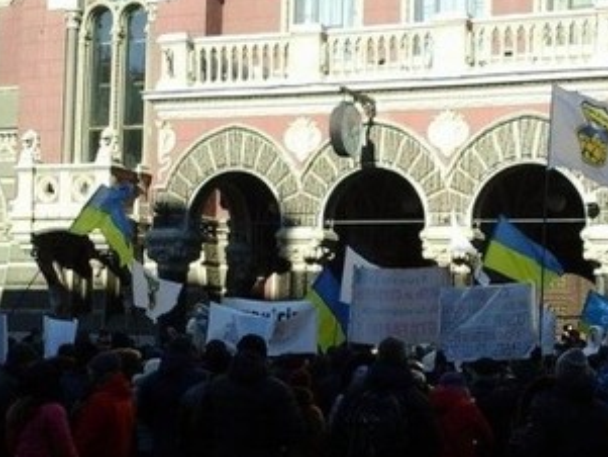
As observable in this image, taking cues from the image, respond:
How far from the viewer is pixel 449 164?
23.4 m

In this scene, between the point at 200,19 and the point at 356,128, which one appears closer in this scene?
the point at 356,128

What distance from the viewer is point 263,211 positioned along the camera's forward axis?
2777cm

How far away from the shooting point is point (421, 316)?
1676cm

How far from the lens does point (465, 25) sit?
918 inches

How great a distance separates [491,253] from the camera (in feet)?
62.4

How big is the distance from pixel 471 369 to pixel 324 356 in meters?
1.49

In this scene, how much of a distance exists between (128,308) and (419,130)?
760 cm

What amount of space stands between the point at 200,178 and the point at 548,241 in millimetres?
6095

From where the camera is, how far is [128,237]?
80.1 ft

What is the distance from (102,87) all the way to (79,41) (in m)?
1.01

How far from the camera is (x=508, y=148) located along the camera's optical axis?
22985 millimetres

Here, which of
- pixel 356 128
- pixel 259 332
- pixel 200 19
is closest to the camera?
pixel 259 332

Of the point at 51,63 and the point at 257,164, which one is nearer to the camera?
the point at 257,164

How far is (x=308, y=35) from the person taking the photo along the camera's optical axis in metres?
24.5

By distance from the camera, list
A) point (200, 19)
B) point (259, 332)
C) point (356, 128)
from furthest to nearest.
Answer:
point (200, 19)
point (356, 128)
point (259, 332)

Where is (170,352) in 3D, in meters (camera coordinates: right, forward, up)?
(-1.11, 12.86, -1.03)

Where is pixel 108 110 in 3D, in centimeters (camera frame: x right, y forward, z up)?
(-383, 3014, 231)

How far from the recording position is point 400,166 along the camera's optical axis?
23833 millimetres

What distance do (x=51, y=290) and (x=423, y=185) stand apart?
9180 mm

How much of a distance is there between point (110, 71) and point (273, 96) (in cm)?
645

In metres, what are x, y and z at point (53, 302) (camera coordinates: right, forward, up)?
(-4.80, 29.68, -1.41)
